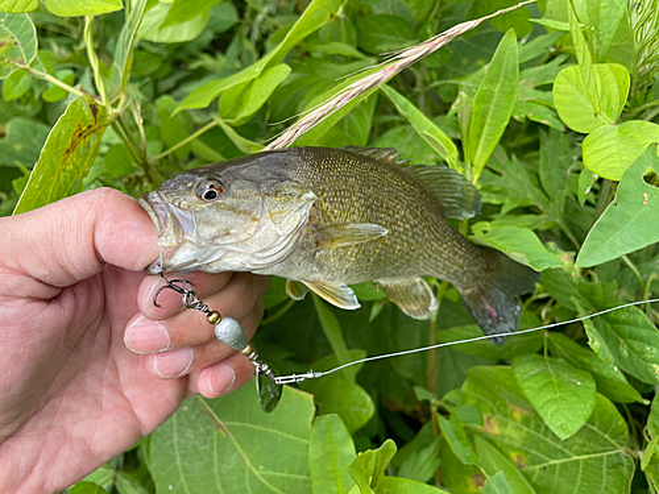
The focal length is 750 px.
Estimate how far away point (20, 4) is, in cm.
22.8
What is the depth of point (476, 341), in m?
0.292
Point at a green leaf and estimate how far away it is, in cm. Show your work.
Pixel: (494, 102)
Edge pixels: (475, 175), (513, 30)
Apparent span = sqrt((513 - 475)**2 + (175 - 30)**2) = 150 px
Physical span ~ 5.1 cm
Distance from the camera = focal length * physical span / apparent span = 750 * 5.1 / 150 = 25.5 cm
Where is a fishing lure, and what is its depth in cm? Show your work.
Pixel: (229, 339)
Edge pixels: (162, 274), (281, 395)
Apparent span = sqrt((281 - 162)**2 + (395 - 274)**2) = 170 px
Physical span ~ 5.4 cm
Distance from the camera = focal length * physical span / apparent span = 750 * 5.4 / 170 = 23.8 cm
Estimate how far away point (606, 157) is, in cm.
22.9
